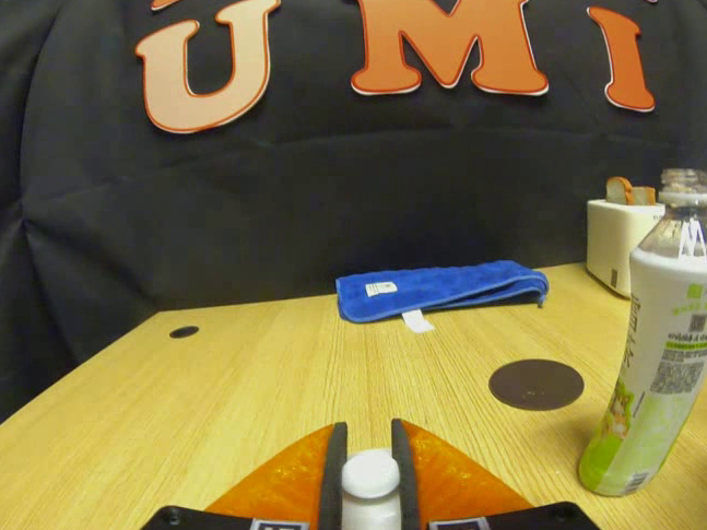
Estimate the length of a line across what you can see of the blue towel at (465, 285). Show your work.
True span ~ 36.6 cm
Edges: (338, 300), (546, 276)
Apparent span = sqrt((546 - 338)**2 + (300 - 276)**2) = 209 px
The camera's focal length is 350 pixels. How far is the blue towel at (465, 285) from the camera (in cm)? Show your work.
Distance from the camera = focal length * true span / apparent span = 350 * 36.6 / 209 = 61.3 cm
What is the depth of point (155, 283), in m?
0.67
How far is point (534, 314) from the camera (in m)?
0.49
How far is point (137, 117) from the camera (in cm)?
52.3
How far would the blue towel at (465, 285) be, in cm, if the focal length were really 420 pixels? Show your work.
Distance from the camera = focal length * true span / apparent span = 420 * 36.6 / 209 = 73.6 cm
